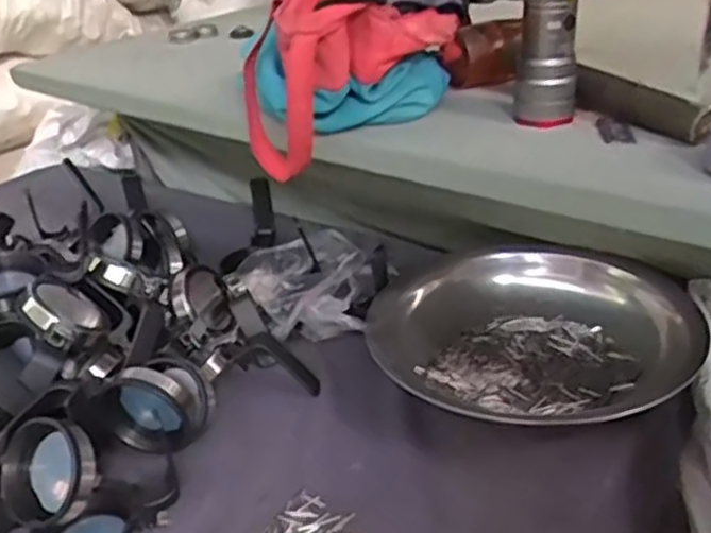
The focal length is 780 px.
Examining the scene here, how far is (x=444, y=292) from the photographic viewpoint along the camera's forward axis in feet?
2.320

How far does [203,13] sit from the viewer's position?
8.991ft

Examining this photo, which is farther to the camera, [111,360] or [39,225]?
[39,225]

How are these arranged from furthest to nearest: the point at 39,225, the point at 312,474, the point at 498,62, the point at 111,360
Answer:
the point at 39,225 → the point at 498,62 → the point at 111,360 → the point at 312,474

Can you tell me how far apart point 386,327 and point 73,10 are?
229.0 cm

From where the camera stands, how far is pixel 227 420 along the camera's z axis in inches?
24.13

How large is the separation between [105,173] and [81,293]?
0.550 meters

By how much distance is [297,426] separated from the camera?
61.6 cm

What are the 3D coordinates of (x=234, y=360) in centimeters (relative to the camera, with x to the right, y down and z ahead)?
(-9.9, 7.7, 63.5)

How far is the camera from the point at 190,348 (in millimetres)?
661

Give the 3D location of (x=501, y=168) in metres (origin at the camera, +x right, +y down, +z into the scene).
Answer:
(0.108, -0.073, 0.583)

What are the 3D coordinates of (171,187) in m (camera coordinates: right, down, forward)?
(-0.255, -0.109, 1.090)

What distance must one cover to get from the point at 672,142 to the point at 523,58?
0.457 feet

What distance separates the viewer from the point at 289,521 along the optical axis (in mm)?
528

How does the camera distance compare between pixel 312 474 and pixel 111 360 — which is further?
pixel 111 360

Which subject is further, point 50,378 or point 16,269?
point 16,269

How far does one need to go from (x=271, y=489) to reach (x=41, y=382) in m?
0.185

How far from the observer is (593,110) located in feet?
2.157

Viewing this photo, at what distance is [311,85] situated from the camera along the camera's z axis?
0.589 metres

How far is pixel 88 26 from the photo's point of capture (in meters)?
2.580

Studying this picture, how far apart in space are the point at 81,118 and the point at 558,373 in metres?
0.835

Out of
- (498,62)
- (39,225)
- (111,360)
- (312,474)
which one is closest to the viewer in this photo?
(312,474)

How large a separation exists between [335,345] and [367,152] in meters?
0.173
